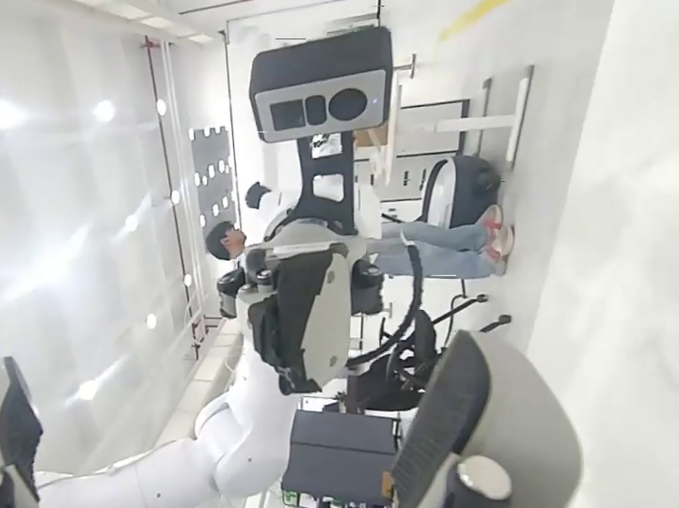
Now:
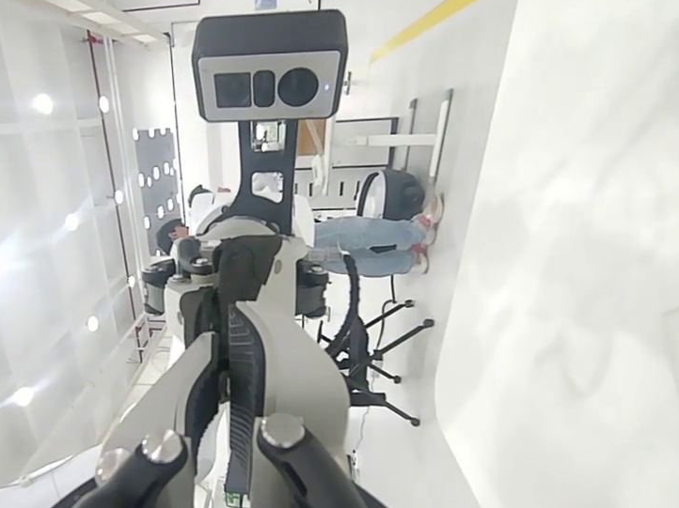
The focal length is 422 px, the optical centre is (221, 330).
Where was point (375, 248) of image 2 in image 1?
[444, 239]
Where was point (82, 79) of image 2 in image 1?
[141, 84]
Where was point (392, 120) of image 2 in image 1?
[463, 103]
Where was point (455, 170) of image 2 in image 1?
[536, 153]
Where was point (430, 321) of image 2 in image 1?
[506, 317]
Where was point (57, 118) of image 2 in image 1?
[118, 124]
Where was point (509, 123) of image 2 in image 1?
[605, 106]
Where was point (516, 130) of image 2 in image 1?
[614, 113]
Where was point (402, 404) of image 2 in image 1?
hidden
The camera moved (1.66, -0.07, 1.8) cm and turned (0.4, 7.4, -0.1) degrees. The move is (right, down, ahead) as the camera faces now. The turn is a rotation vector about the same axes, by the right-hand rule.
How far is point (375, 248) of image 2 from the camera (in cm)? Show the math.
In image 1: (444, 239)
Lens distortion: small
Without the rotation = (444, 239) rotated by (-0.4, -7.4, 0.1) degrees = (378, 247)
Shift in x = 378 - 375 = 3 px, too small to triangulate
Depth by eye ≈ 248.1 cm
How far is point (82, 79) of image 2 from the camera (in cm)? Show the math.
In image 1: (141, 84)
Lens distortion: small
Without the rotation = (141, 84) rotated by (-0.4, -7.4, 0.1) degrees = (84, 80)
Shift in x = 84 - 82 = 2 px, too small to triangulate
Depth by eye ≈ 599.2 cm
